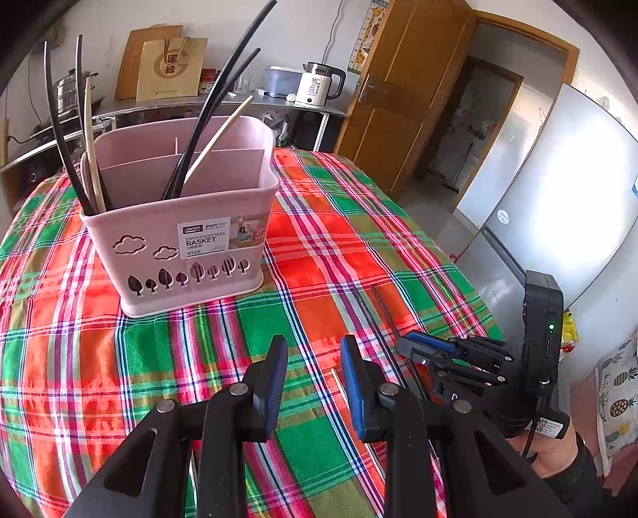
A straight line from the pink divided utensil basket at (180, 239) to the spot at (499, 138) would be 2934 millimetres long.
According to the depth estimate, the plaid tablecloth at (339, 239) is 322 millimetres from the camera.
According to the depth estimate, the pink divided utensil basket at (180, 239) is 153 millimetres from the camera.
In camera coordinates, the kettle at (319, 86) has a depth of 874 millimetres.
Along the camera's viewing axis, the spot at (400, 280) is 297 millimetres out.
